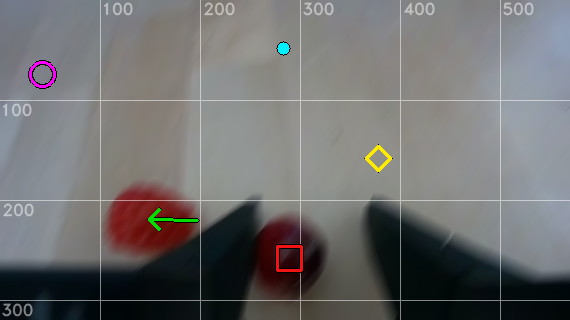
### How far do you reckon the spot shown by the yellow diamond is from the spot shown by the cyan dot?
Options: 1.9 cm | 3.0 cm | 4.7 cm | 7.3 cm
7.3 cm

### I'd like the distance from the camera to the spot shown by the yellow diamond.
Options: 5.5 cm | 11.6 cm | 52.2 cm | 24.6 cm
11.6 cm

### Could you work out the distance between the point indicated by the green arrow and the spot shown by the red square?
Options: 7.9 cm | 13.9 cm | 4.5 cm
4.5 cm

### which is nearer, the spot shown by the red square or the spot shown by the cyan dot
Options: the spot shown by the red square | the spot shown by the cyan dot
the spot shown by the red square

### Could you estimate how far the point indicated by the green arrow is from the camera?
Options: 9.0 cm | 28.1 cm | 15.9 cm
9.0 cm

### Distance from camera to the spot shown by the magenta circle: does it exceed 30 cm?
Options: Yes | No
No

